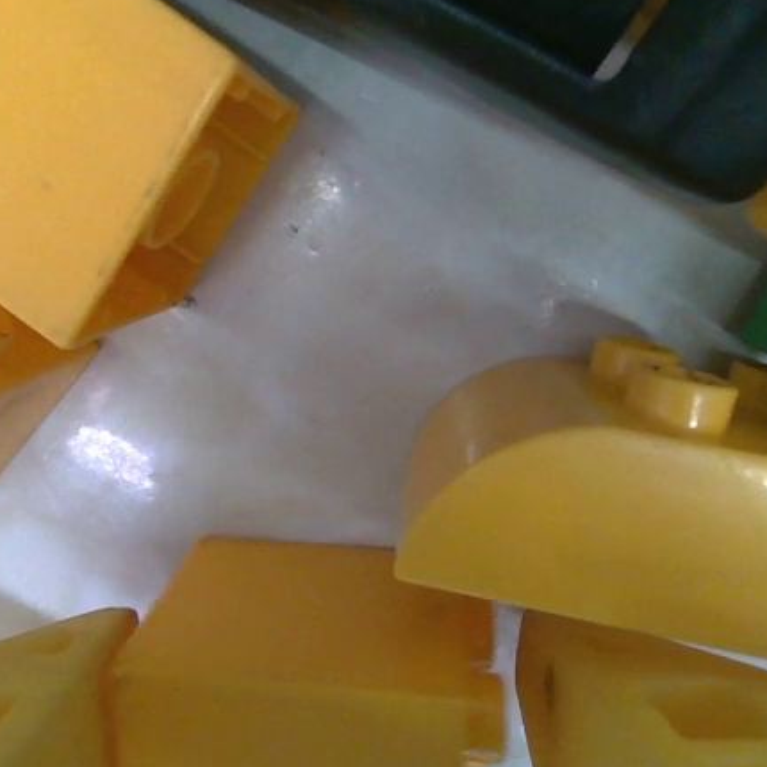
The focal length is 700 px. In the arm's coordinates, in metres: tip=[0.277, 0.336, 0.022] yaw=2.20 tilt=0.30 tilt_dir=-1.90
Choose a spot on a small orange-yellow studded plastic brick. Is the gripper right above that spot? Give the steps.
Small orange-yellow studded plastic brick: at (291, 603)
Where the gripper would land: (331, 643)
Error right in the picture ≈ -0.004 m
Error up in the picture ≈ 0.008 m
Picture right, in the arm's axes = (cos(yaw), sin(yaw)) = (cos(2.20), sin(2.20)) = (-0.589, 0.808)
Picture up, in the arm's axes = (-sin(yaw), cos(yaw)) = (-0.808, -0.589)
Move = error right * picture right + error up * picture up = -0.004 * (-0.589, 0.808) + 0.008 * (-0.808, -0.589) = (-0.004, -0.008) m
Target = tip + move = (0.277, 0.336) + (-0.004, -0.008) = (0.273, 0.328) m
Distance to move = sqrt((-0.004)^2 + (-0.008)^2) = 0.009 m
Lined up (within 0.02 m)? 0.009 < 0.02, so yes
